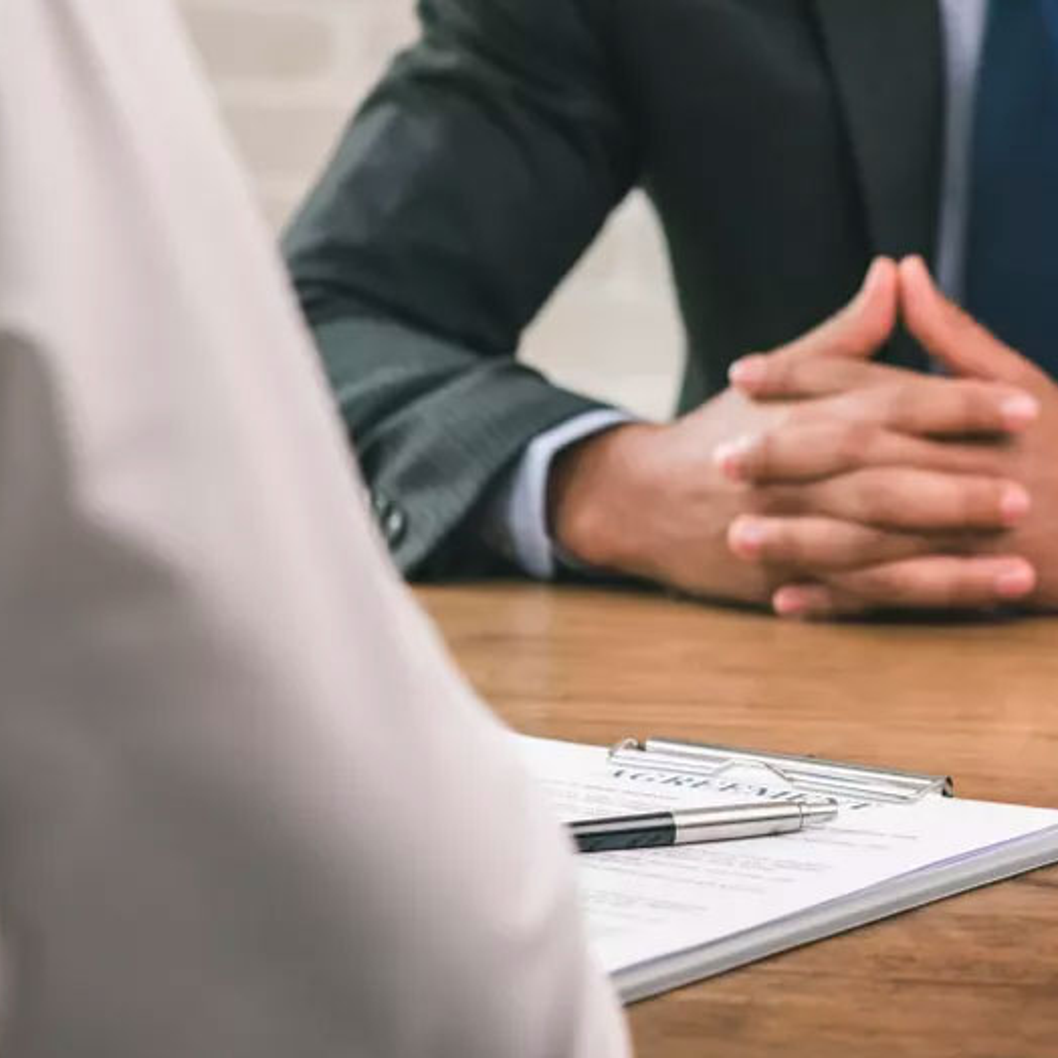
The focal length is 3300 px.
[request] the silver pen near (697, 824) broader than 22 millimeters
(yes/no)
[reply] no
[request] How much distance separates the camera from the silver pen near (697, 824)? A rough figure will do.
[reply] Estimated at 99 centimeters.
